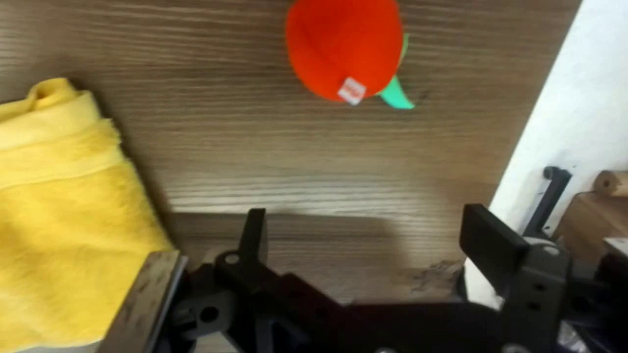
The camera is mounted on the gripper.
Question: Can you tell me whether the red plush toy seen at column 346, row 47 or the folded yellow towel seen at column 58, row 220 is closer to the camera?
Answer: The red plush toy.

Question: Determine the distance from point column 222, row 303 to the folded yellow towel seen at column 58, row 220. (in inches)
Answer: 6.9in.

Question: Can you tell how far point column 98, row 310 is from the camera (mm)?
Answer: 252mm.

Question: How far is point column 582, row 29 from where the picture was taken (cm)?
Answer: 18.5cm.

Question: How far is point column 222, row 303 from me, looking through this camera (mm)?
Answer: 103mm.

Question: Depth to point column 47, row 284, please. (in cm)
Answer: 23.8cm.

